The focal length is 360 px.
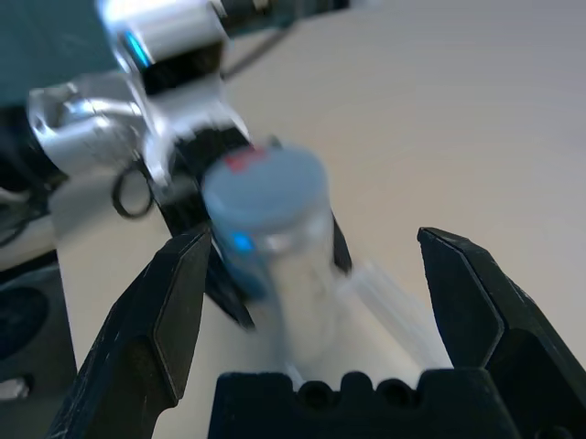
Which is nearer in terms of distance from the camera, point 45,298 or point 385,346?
point 385,346

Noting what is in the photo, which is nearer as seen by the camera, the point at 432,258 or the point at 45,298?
the point at 432,258

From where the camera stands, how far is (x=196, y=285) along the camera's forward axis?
0.10 meters

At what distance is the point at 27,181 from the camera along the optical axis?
254 millimetres

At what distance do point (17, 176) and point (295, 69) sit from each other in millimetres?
530

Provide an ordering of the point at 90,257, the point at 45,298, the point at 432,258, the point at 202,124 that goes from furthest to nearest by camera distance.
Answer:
the point at 45,298, the point at 90,257, the point at 202,124, the point at 432,258

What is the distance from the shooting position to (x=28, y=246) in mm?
1105

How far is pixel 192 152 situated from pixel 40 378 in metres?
1.04

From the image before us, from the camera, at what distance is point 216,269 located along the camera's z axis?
0.17 metres

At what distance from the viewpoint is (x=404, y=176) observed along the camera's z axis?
428 mm

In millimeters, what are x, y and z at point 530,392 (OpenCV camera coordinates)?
(50, 36, 74)

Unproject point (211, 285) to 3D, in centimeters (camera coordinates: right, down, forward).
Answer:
(-3.6, 3.1, 16.9)

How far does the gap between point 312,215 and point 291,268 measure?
2.6 centimetres

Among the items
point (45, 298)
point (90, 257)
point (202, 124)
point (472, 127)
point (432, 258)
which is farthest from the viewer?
point (45, 298)

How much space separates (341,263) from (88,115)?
0.19 meters

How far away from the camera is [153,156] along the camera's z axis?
21.7 centimetres

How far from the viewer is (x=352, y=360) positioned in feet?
0.90

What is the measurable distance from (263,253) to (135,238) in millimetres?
281

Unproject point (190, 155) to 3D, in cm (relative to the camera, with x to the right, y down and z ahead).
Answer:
(-5.3, -3.5, 19.6)

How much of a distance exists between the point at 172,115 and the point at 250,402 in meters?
0.18

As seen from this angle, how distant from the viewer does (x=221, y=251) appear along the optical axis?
0.532 feet

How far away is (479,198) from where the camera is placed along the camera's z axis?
39.5 centimetres
